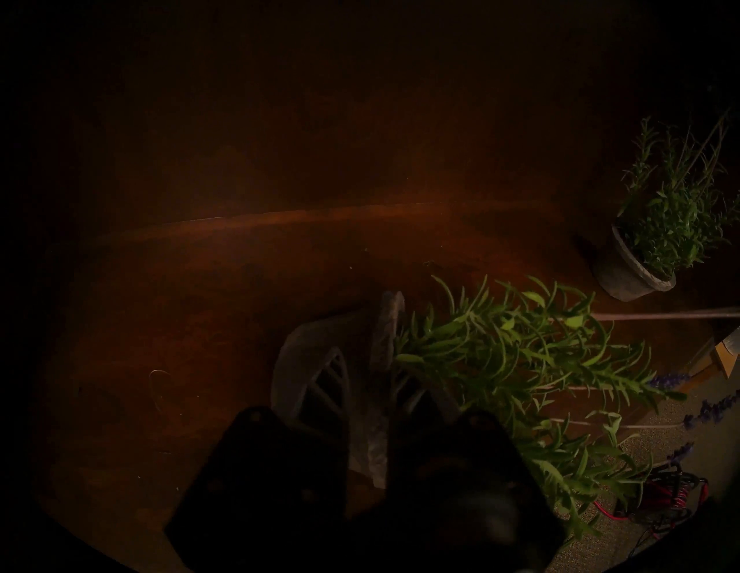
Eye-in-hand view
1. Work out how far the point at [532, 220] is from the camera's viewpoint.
34 centimeters
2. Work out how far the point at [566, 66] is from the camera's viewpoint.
22 centimeters
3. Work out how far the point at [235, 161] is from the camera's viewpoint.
23 centimeters
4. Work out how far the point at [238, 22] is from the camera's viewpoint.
15 centimeters
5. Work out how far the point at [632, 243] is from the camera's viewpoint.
25 centimeters
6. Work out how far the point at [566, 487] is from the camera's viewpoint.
11 centimeters
